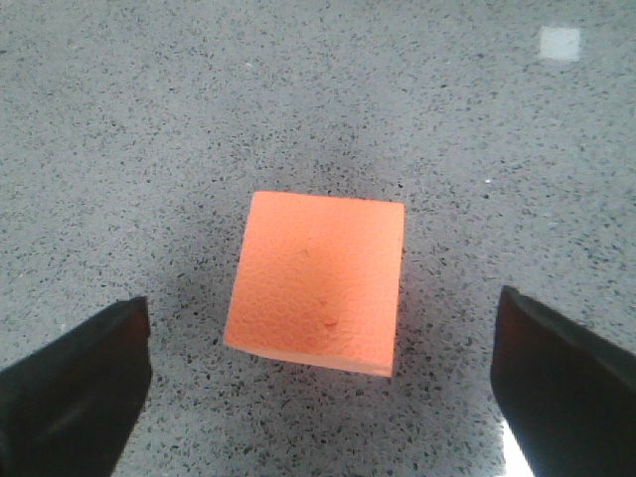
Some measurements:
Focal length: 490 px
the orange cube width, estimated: 5.8 centimetres
